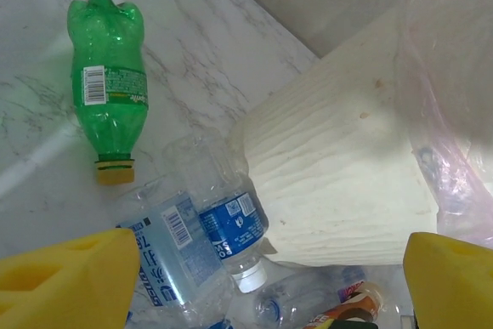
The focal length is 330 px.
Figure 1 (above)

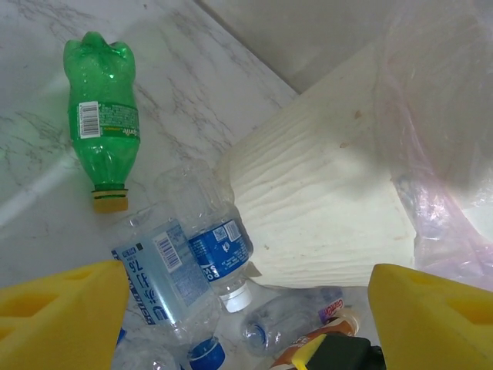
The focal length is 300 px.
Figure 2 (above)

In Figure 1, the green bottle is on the left.
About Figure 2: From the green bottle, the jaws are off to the right as seen in the photo.
